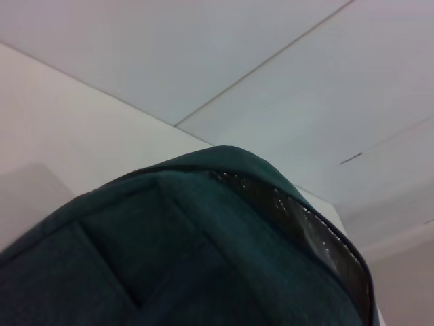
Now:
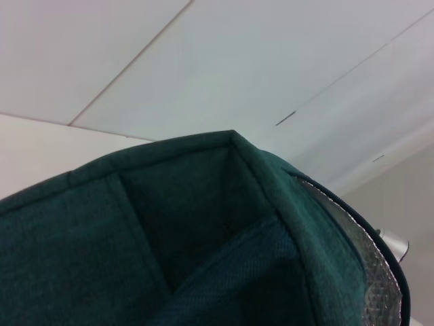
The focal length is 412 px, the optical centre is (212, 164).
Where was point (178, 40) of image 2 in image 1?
[279, 72]
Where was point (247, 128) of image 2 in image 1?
[313, 165]
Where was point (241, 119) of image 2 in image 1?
[310, 155]
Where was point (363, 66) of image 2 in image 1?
[432, 125]
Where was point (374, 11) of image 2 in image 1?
out of view
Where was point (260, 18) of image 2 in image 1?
[350, 64]
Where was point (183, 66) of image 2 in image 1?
[276, 95]
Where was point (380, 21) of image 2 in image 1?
out of view
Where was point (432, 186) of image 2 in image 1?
out of view
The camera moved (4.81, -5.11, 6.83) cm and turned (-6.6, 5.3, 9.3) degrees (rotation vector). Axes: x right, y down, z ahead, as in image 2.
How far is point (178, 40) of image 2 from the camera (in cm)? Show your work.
Same point in image 1: (279, 72)
Lens distortion: small
Corrected for the turn = (279, 72) rotated by (6.6, -5.3, -9.3) degrees = (222, 15)
Disparity in x = 222 - 178 = 44 px
Pixels from centre = 222 - 212 = 10 px
Depth = (focal length * move right - pixels from centre * move ahead) / disparity = (412 * 4.81 - 10 * 6.83) / 44 = (1981.72 - 68.3) / 44 = 1913.42 / 44 = 43.5 cm
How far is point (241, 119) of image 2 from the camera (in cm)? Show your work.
Same point in image 1: (310, 155)
Lens distortion: small
Corrected for the turn = (310, 155) rotated by (6.6, -5.3, -9.3) degrees = (265, 95)
Disparity in x = 265 - 241 = 24 px
Pixels from centre = 265 - 212 = 53 px
Depth = (focal length * move right - pixels from centre * move ahead) / disparity = (412 * 4.81 - 53 * 6.83) / 24 = (1981.72 - 361.99) / 24 = 1619.73 / 24 = 67.5 cm
